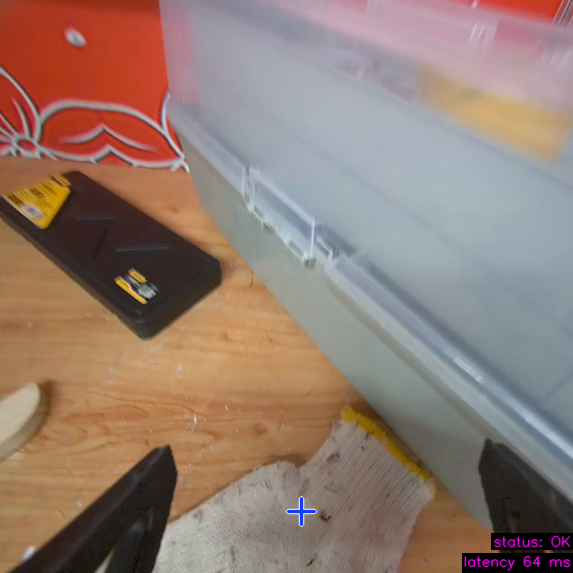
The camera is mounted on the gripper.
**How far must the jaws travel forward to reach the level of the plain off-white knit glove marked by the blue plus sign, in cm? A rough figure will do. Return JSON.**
{"result_cm": 5}

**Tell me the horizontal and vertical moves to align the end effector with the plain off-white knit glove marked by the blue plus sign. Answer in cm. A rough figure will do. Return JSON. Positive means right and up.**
{"right_cm": -2, "up_cm": -11}

